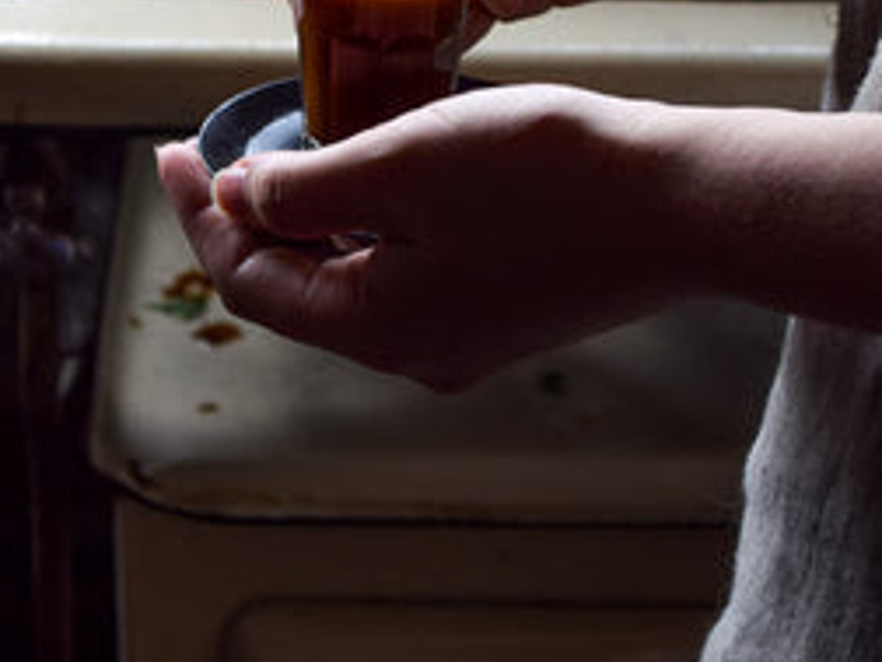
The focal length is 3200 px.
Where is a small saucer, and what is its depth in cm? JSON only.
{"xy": [264, 124], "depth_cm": 114.1}
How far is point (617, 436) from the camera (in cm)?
133.9
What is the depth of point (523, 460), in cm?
132.2
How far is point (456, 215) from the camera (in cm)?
95.6
